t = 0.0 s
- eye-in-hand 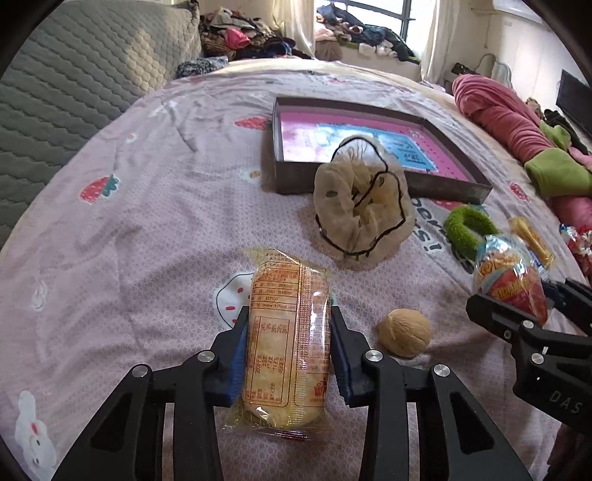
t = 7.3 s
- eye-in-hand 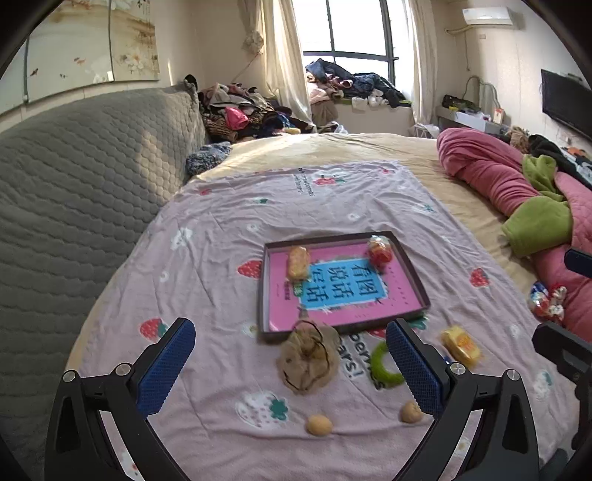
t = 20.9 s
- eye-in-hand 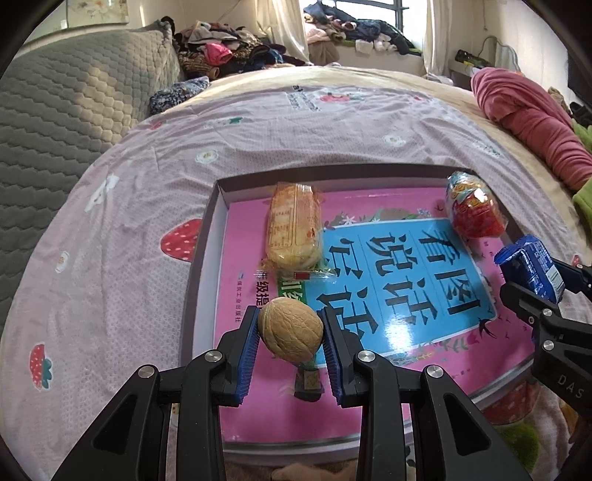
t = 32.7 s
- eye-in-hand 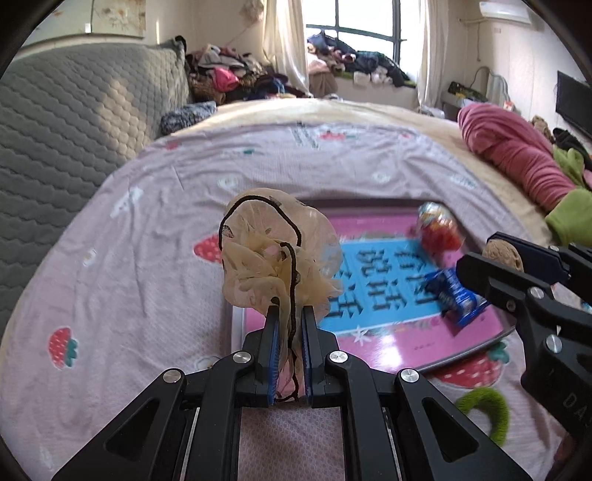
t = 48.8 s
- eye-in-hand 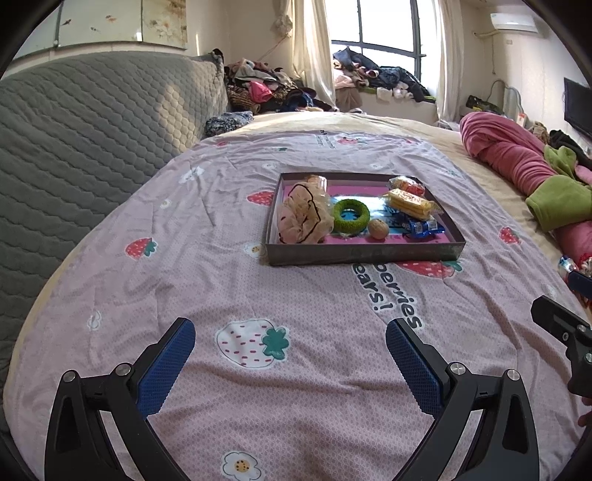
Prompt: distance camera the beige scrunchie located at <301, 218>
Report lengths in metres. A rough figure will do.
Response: The z-distance from the camera to the beige scrunchie located at <301, 218> is 0.32 meters.

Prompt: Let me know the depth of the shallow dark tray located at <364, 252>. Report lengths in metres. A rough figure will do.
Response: The range from the camera to the shallow dark tray located at <364, 252> is 0.29 meters.

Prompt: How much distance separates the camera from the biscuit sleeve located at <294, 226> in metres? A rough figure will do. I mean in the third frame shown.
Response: As far as I can tell, the biscuit sleeve located at <294, 226> is 0.17 meters from the camera.

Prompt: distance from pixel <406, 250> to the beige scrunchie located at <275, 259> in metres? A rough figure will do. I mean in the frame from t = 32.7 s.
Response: The estimated distance from the beige scrunchie located at <275, 259> to pixel <406, 250> is 0.21 meters.

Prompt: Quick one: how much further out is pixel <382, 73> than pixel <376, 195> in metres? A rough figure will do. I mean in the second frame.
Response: The distance from the camera to pixel <382, 73> exceeds that to pixel <376, 195> by 1.75 meters.

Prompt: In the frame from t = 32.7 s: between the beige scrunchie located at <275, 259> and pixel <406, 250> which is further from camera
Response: Comparing the beige scrunchie located at <275, 259> with pixel <406, 250>, the object at greater depth is pixel <406, 250>.

